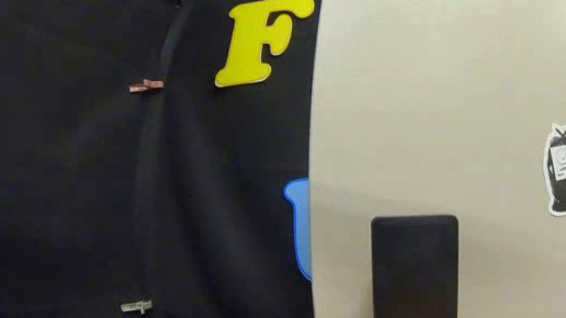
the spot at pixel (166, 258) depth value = 102 cm
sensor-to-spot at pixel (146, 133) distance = 106 cm
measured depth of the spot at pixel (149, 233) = 101 cm
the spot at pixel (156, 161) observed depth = 103 cm
